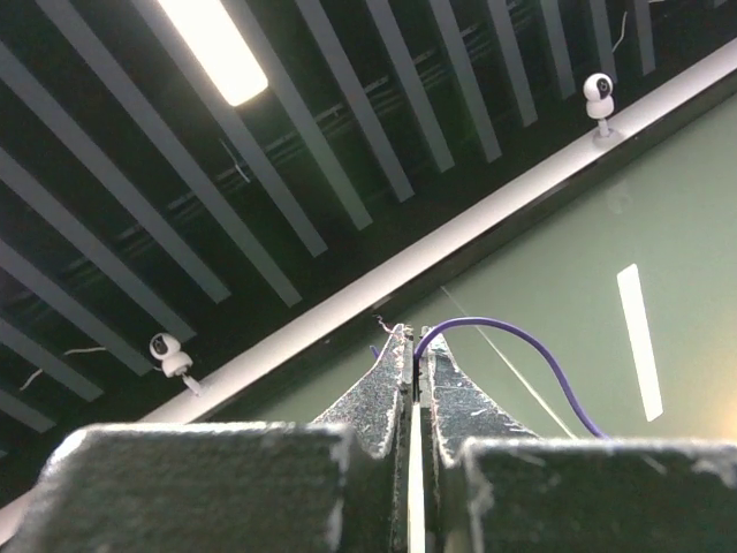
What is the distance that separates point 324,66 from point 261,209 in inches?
14.54

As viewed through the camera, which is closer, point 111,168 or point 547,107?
point 111,168

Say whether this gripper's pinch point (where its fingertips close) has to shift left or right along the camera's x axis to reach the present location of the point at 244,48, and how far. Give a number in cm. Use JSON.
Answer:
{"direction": "left", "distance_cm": 26.6}

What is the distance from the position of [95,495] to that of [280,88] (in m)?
1.162

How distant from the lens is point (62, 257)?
3.962 ft

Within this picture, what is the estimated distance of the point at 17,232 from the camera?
1.151m

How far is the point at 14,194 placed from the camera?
1.107m

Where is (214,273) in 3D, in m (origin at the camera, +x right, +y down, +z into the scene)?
(-0.391, -0.007, 1.325)

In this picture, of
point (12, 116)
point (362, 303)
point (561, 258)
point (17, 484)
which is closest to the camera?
point (12, 116)

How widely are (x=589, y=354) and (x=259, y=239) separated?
82.9cm

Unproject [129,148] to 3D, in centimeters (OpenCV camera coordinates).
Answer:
(-50.4, -27.3, 110.6)

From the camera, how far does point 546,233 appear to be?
1282 millimetres

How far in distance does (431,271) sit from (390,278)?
10.9 centimetres

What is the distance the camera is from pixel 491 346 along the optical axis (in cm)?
111.0

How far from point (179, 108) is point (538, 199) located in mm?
887

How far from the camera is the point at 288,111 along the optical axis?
3.718 ft

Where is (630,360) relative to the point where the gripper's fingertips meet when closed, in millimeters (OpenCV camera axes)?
(510, 148, 798)

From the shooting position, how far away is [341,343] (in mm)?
1319

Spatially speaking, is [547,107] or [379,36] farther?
[547,107]

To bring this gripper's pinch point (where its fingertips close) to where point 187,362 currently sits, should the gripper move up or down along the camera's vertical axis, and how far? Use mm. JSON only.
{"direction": "down", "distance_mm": 197}

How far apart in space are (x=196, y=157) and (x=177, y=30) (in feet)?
0.869

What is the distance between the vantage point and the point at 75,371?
53.73 inches

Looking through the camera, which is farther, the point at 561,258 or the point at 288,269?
the point at 288,269

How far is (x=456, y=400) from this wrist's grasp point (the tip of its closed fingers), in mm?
60

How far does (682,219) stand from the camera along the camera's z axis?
3.629 ft

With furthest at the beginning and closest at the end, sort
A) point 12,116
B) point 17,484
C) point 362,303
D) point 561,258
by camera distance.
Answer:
point 17,484 → point 362,303 → point 561,258 → point 12,116

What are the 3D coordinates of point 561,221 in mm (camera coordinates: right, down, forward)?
(515, -146, 1281)
